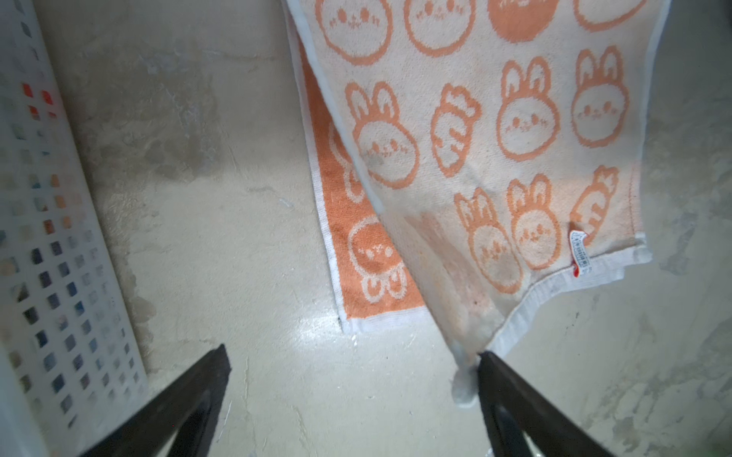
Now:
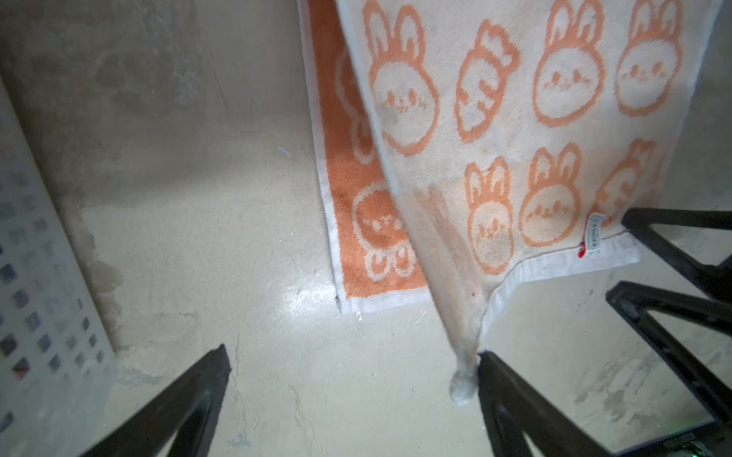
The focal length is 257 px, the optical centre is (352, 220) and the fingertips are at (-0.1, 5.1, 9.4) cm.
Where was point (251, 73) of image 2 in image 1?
[259, 144]
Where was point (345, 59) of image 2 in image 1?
[332, 123]
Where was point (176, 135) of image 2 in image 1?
[200, 195]
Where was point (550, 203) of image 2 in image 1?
[533, 227]
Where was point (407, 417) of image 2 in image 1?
[406, 441]
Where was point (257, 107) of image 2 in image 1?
[263, 170]
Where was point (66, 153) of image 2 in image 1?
[119, 213]
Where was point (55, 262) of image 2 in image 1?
[108, 298]
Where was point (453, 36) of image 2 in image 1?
[421, 98]
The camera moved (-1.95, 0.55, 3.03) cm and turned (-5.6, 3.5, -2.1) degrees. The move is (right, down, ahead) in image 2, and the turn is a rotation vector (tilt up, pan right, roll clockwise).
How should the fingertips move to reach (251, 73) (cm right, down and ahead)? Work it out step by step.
Same point in image 1: (259, 144)
Lens distortion: small, but non-square pixels can throw off triangulation
Depth ≈ 13.6 cm
Right of the camera ≈ -5.3 cm
Down from the camera ≈ -7.3 cm
From the fingertips = (right, down, depth) − fingertips = (-5.3, -7.3, 13.6) − (-0.1, 5.1, 9.4) = (-5.2, -12.4, 4.2) cm
Between the fingers? no
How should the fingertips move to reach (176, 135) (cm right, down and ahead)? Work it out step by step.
Same point in image 1: (200, 195)
Lens distortion: small, but non-square pixels can throw off triangulation
Depth ≈ 13.9 cm
Right of the camera ≈ -9.5 cm
Down from the camera ≈ -4.3 cm
From the fingertips = (right, down, depth) − fingertips = (-9.5, -4.3, 13.9) − (-0.1, 5.1, 9.4) = (-9.4, -9.4, 4.5) cm
Between the fingers? no
